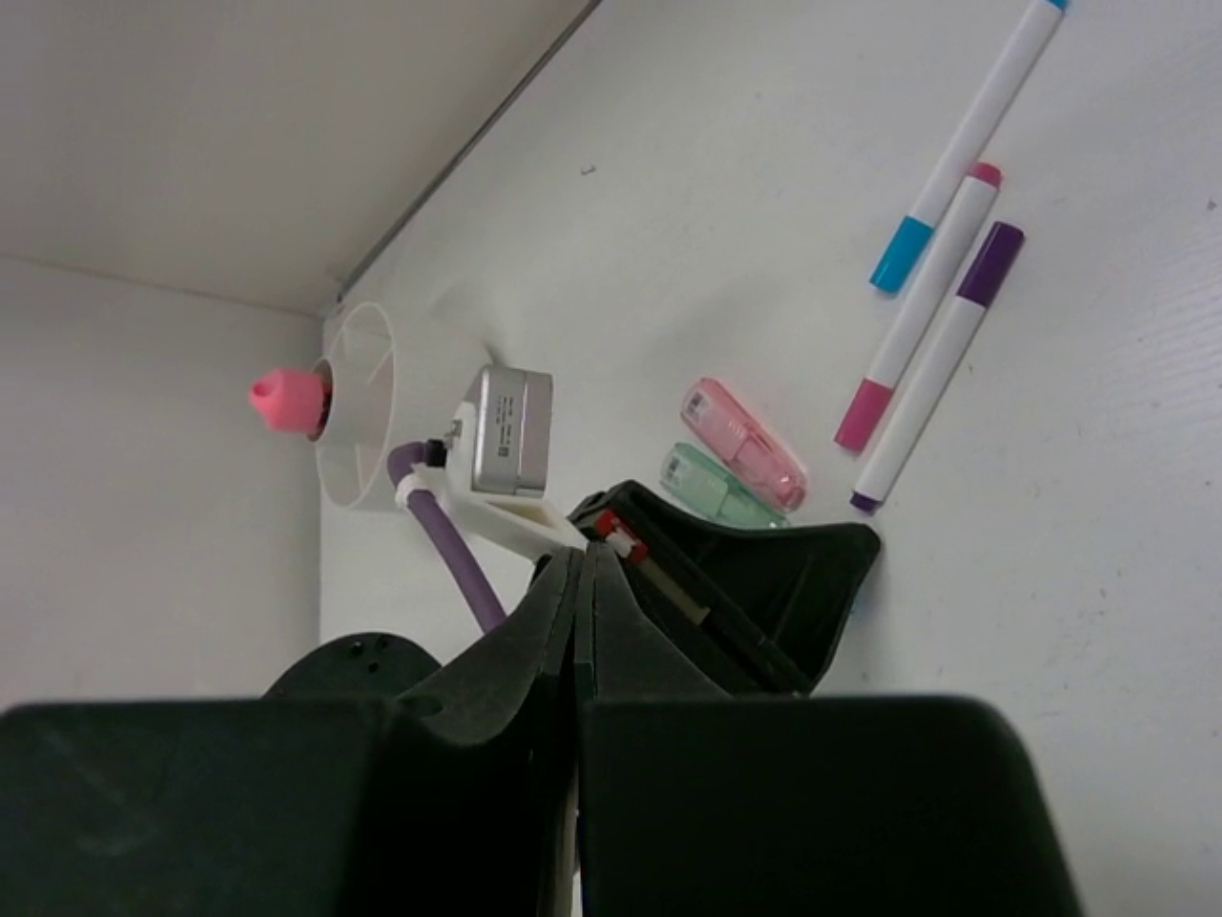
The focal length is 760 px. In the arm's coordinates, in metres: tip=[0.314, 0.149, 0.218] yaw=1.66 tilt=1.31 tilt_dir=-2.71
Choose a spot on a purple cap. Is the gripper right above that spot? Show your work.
Purple cap: at (999, 249)
Going straight down, the gripper lands at: (1027, 603)
Gap right in the picture ≈ 0.015 m (measured parallel to the ground, though from here the point appears left of the landing spot)
Gap up in the picture ≈ 0.129 m
Picture right, in the arm's axes = (cos(yaw), sin(yaw)) = (cos(1.66), sin(1.66)) = (-0.089, 0.996)
Picture up, in the arm's axes = (-sin(yaw), cos(yaw)) = (-0.996, -0.089)
Move = gap right × picture right + gap up × picture up = 0.015 × (-0.089, 0.996) + 0.129 × (-0.996, -0.089) = (-0.130, 0.003) m
Target = tip + move = (0.314, 0.149) + (-0.130, 0.003) = (0.184, 0.152) m
Distance to move = √((-0.130)² + 0.003²) = 0.130 m
Lined up (within 0.02 m)? 0.130 ≥ 0.02, so no
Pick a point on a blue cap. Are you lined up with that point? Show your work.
Blue cap: at (913, 234)
Going straight down, the gripper lands at: (1027, 603)
Gap right in the picture ≈ -0.017 m
Gap up in the picture ≈ 0.150 m
Picture right, in the arm's axes = (cos(yaw), sin(yaw)) = (cos(1.66), sin(1.66)) = (-0.089, 0.996)
Picture up, in the arm's axes = (-sin(yaw), cos(yaw)) = (-0.996, -0.089)
Move = gap right × picture right + gap up × picture up = -0.017 × (-0.089, 0.996) + 0.150 × (-0.996, -0.089) = (-0.148, -0.030) m
Target = tip + move = (0.314, 0.149) + (-0.148, -0.030) = (0.166, 0.119) m
Distance to move = √((-0.148)² + (-0.030)²) = 0.151 m
Lined up (within 0.02 m)? 0.151 ≥ 0.02, so no
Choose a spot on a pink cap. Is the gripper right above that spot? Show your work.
Pink cap: at (291, 396)
Going straight down, the gripper lands at: (1027, 603)
Gap right in the picture ≈ -0.373 m
Gap up in the picture ≈ 0.152 m
Picture right, in the arm's axes = (cos(yaw), sin(yaw)) = (cos(1.66), sin(1.66)) = (-0.089, 0.996)
Picture up, in the arm's axes = (-sin(yaw), cos(yaw)) = (-0.996, -0.089)
Move = gap right × picture right + gap up × picture up = -0.373 × (-0.089, 0.996) + 0.152 × (-0.996, -0.089) = (-0.118, -0.385) m
Target = tip + move = (0.314, 0.149) + (-0.118, -0.385) = (0.196, -0.236) m
Distance to move = √((-0.118)² + (-0.385)²) = 0.403 m
Lined up (within 0.02 m)? 0.403 ≥ 0.02, so no
